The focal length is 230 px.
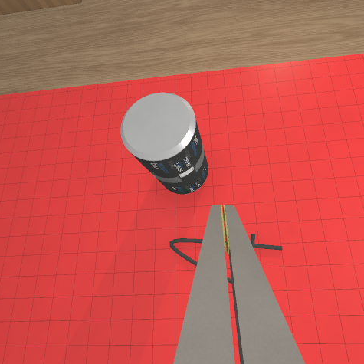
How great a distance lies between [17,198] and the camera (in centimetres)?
34.8

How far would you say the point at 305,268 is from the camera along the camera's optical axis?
0.243m

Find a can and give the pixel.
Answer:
(166, 141)

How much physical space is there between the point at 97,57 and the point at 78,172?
1.473 m

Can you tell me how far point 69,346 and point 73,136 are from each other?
0.893 ft

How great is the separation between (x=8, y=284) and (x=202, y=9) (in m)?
1.747

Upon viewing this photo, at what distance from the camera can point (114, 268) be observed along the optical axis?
289mm

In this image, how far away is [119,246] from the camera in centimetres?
29.6

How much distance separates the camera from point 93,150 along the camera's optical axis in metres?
0.346

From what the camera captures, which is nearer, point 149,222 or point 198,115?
point 149,222

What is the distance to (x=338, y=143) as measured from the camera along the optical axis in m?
0.275

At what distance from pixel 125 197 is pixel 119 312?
138 millimetres

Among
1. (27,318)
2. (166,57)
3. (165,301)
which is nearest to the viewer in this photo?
(165,301)

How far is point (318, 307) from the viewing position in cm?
22.9

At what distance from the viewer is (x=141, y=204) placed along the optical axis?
0.306m

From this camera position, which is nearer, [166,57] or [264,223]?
[264,223]

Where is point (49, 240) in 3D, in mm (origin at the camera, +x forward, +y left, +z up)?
(318, 172, -77)

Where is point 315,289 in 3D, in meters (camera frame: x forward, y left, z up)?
(0.235, -0.147, -0.118)
